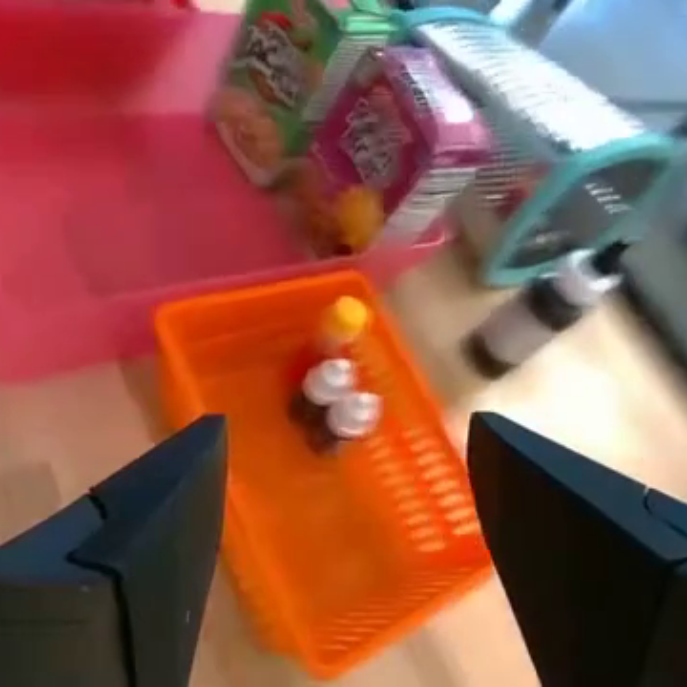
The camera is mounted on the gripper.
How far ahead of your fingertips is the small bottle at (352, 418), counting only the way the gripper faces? approx. 15.9 cm
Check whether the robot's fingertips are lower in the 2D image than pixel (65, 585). no
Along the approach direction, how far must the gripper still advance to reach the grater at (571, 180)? approx. 27.3 cm
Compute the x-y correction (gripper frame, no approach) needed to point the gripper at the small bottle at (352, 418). right by 1.1 cm and down by 7.9 cm
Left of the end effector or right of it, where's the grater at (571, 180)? right
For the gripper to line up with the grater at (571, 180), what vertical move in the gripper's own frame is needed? up by 1.5 cm
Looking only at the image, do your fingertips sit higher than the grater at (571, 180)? no
